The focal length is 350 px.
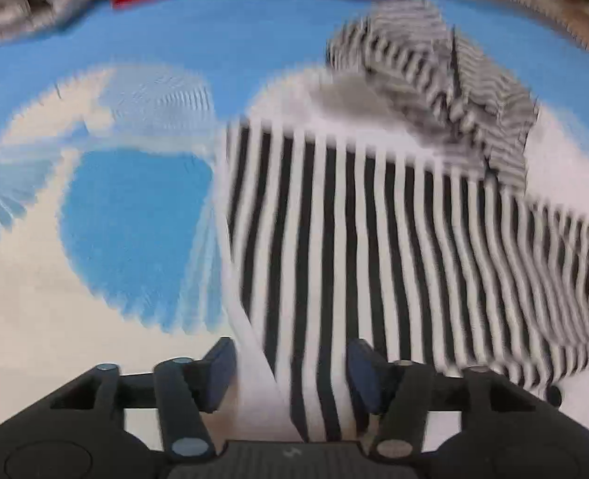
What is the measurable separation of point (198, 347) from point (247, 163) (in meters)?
0.138

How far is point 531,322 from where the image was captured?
207mm

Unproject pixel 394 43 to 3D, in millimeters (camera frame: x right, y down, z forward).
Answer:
(110, -220, 331)

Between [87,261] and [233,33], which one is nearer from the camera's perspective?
[87,261]

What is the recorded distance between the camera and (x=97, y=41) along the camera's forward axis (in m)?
0.392

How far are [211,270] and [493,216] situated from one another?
0.748 feet

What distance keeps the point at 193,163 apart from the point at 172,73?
15.3 centimetres

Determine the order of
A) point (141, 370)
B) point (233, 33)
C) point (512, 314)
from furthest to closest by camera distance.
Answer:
point (233, 33)
point (512, 314)
point (141, 370)

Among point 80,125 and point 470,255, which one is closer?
point 470,255

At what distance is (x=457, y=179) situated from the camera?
27.3cm

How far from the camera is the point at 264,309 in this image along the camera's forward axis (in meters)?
0.203

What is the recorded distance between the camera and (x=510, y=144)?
0.313m

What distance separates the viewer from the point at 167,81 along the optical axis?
328 mm

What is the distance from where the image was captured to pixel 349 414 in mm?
169

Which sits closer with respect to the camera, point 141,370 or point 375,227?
point 141,370

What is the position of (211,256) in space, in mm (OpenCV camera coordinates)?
(-54, 11, 222)

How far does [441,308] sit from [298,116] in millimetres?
207

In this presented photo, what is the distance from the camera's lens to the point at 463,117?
29.5cm

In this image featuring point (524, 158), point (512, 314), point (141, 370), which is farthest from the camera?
point (524, 158)

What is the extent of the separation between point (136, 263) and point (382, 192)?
185mm

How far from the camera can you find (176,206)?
0.241 m

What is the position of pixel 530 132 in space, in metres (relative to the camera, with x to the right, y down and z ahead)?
(0.292, -0.138, 0.344)

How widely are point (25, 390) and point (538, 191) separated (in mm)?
470
